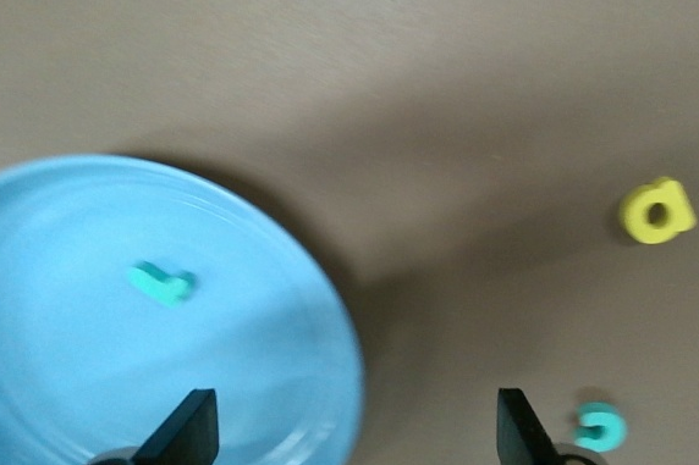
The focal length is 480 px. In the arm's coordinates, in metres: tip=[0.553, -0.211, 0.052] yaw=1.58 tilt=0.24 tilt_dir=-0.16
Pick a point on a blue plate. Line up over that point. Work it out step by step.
Blue plate: pixel (66, 385)
Where the gripper would land: (371, 312)
Gap right in the image ≈ -0.148 m
Gap up in the image ≈ -0.035 m
Image right, in the arm's axes = (cos(yaw), sin(yaw)) = (cos(1.58), sin(1.58)) = (-0.009, 1.000)
Image up, in the arm's axes = (-sin(yaw), cos(yaw)) = (-1.000, -0.009)
Move = gap right · image right + gap up · image up = -0.148 · (-0.009, 1.000) + (-0.035) · (-1.000, -0.009) = (0.036, -0.148) m
Target = tip + move = (0.553, -0.211) + (0.036, -0.148) = (0.589, -0.359) m
Distance to move = √(0.036² + (-0.148)²) = 0.152 m
Lined up before moving (within 0.02 m)? 0.152 ≥ 0.02, so no
